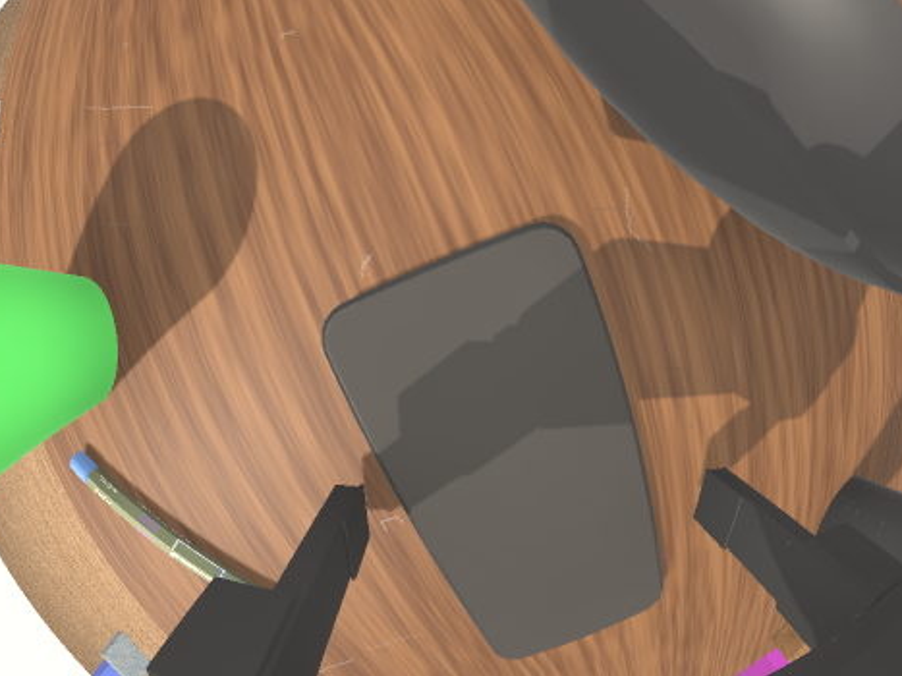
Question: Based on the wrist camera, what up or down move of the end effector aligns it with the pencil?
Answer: down by 0.020 m

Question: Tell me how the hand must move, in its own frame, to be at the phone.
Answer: left by 0.013 m, then up by 0.023 m, then forward by 0.001 m

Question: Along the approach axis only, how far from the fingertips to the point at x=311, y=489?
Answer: approximately 0.008 m

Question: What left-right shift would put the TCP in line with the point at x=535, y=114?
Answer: left by 0.004 m

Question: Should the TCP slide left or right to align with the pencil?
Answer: left

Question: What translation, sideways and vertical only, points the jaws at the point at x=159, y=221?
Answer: left by 0.120 m, then up by 0.087 m

